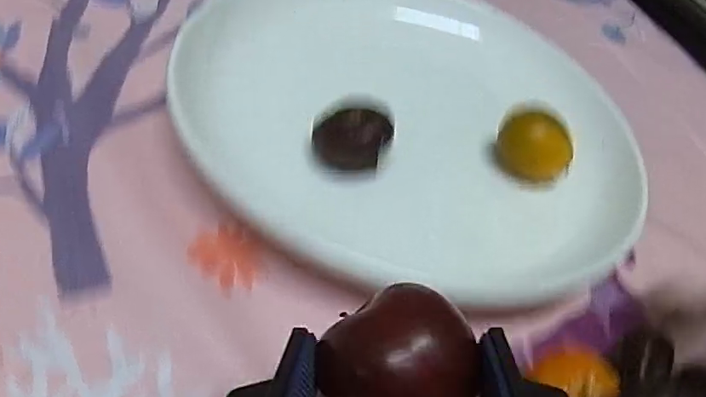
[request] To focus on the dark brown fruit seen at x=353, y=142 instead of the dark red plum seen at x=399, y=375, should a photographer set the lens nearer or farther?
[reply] Farther
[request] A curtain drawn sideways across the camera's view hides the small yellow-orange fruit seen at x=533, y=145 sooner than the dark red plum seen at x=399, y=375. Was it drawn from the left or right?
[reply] Right
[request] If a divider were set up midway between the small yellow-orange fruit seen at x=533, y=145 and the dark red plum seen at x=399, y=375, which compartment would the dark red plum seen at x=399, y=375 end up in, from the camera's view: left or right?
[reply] Left
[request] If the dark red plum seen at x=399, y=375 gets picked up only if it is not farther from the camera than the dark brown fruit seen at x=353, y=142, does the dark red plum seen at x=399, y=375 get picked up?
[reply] Yes
